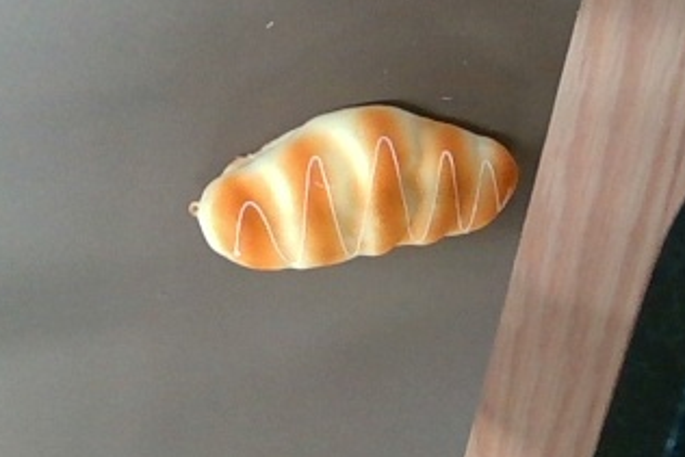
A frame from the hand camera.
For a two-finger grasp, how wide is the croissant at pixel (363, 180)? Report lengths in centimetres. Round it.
The croissant at pixel (363, 180): about 6 centimetres.
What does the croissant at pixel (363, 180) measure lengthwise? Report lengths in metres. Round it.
About 0.13 metres.
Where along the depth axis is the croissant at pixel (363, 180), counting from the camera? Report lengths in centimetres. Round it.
Approximately 33 centimetres.
